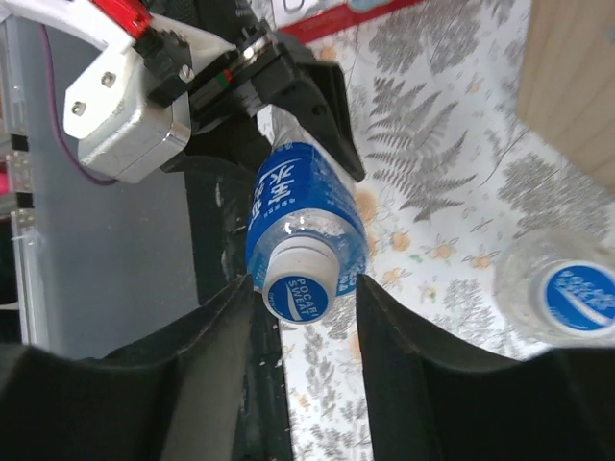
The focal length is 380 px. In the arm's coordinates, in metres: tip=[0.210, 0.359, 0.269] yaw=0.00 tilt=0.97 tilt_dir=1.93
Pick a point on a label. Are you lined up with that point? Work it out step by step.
Label: at (298, 298)
Spot straight below the gripper: (304, 283)
Gap right in the picture ≈ -0.003 m
Gap up in the picture ≈ -0.006 m
Picture right, in the arm's axes = (cos(yaw), sin(yaw)) = (cos(0.00), sin(0.00)) = (1.000, 0.000)
Picture up, in the arm's axes = (-sin(yaw), cos(yaw)) = (0.000, 1.000)
Move = gap right × picture right + gap up × picture up = -0.003 × (1.000, 0.000) + (-0.006) × (0.000, 1.000) = (-0.003, -0.006) m
Goal = tip + move = (0.210, 0.359) + (-0.003, -0.006) = (0.207, 0.353) m
Length of the move = √((-0.003)² + (-0.006)²) = 0.007 m
Lined up (within 0.02 m)? 0.007 < 0.02, so yes
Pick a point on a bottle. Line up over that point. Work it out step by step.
Bottle: at (306, 249)
Spot straight below the gripper: (304, 283)
Gap right in the picture ≈ -0.003 m
Gap up in the picture ≈ 0.013 m
Picture right, in the arm's axes = (cos(yaw), sin(yaw)) = (cos(0.00), sin(0.00)) = (1.000, 0.000)
Picture up, in the arm's axes = (-sin(yaw), cos(yaw)) = (0.000, 1.000)
Move = gap right × picture right + gap up × picture up = -0.003 × (1.000, 0.000) + 0.013 × (0.000, 1.000) = (-0.003, 0.013) m
Goal = tip + move = (0.210, 0.359) + (-0.003, 0.013) = (0.207, 0.372) m
Length of the move = √((-0.003)² + 0.013²) = 0.013 m
Lined up before moving (within 0.02 m)? 0.013 < 0.02, so yes
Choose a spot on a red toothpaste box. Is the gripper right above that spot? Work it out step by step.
Red toothpaste box: at (310, 19)
Spot straight below the gripper: (304, 283)
Gap right in the picture ≈ -0.106 m
Gap up in the picture ≈ 0.244 m
Picture right, in the arm's axes = (cos(yaw), sin(yaw)) = (cos(0.00), sin(0.00)) = (1.000, 0.000)
Picture up, in the arm's axes = (-sin(yaw), cos(yaw)) = (0.000, 1.000)
Move = gap right × picture right + gap up × picture up = -0.106 × (1.000, 0.000) + 0.244 × (0.000, 1.000) = (-0.106, 0.244) m
Goal = tip + move = (0.210, 0.359) + (-0.106, 0.244) = (0.104, 0.603) m
Length of the move = √((-0.106)² + 0.244²) = 0.266 m
Lined up (within 0.02 m)? 0.266 ≥ 0.02, so no
